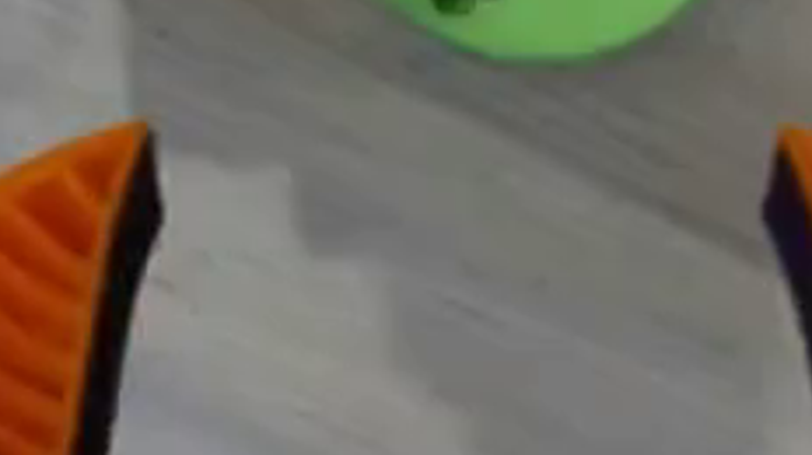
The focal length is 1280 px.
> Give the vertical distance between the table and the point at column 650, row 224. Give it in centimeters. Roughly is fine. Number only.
0
